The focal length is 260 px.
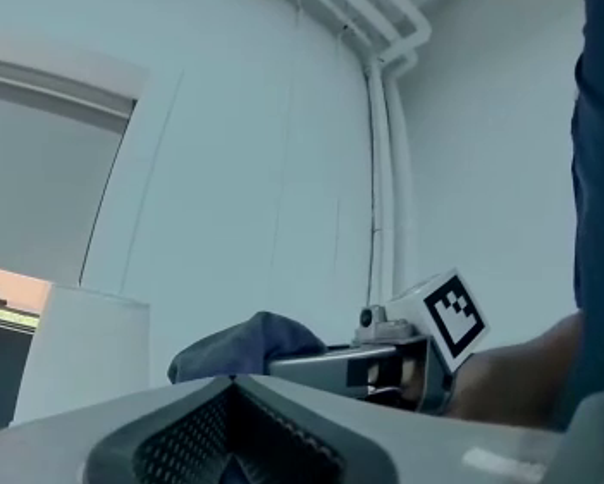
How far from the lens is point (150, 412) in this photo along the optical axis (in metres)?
0.062

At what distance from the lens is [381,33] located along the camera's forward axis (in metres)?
1.434

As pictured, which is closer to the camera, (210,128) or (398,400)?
(398,400)

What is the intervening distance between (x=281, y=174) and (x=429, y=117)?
3.917 ft

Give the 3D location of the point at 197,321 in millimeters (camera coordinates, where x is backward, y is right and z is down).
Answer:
(-632, -274, 214)

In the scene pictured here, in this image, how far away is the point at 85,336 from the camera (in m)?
0.175

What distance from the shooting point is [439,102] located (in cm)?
150.7

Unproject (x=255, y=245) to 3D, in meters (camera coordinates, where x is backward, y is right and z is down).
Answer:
(-0.800, -0.143, 0.010)

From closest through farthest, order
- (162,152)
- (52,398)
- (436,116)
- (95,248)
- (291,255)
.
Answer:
(52,398) < (95,248) < (162,152) < (291,255) < (436,116)

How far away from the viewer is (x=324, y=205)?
1.052 metres

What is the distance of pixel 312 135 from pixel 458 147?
88.0cm

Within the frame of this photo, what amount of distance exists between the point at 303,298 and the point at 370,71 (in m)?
1.546

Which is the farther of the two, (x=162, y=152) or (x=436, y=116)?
(x=436, y=116)

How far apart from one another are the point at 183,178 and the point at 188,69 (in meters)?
0.409

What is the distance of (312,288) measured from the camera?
93.5cm

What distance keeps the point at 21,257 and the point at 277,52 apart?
1287mm

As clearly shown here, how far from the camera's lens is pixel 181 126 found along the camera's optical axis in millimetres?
683

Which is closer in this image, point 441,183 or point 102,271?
point 102,271

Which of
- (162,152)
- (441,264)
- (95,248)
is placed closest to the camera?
(95,248)

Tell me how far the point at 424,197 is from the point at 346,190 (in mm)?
549

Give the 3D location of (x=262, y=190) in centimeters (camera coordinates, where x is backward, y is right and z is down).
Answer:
(-85.3, -12.8, -17.4)

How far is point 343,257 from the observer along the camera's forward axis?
1.078 metres

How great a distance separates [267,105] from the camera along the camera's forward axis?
0.939m
